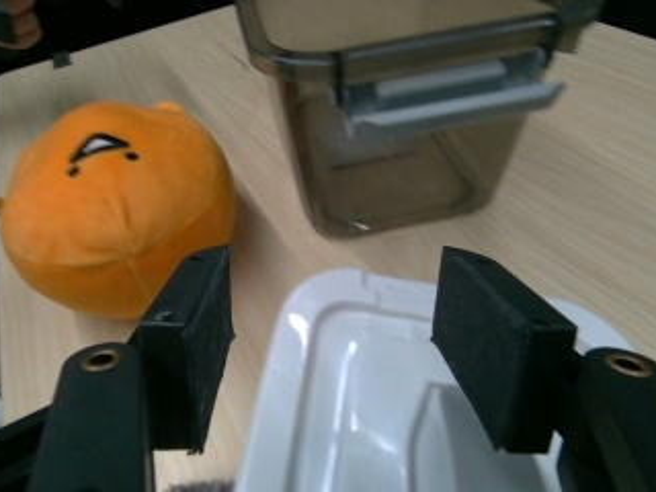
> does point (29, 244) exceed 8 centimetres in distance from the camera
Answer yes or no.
Yes
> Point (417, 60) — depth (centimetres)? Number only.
19.1
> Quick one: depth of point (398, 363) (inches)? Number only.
7.7
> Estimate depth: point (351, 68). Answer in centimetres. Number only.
18.5
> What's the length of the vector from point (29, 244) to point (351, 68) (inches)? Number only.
6.4
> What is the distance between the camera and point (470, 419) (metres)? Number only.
0.182
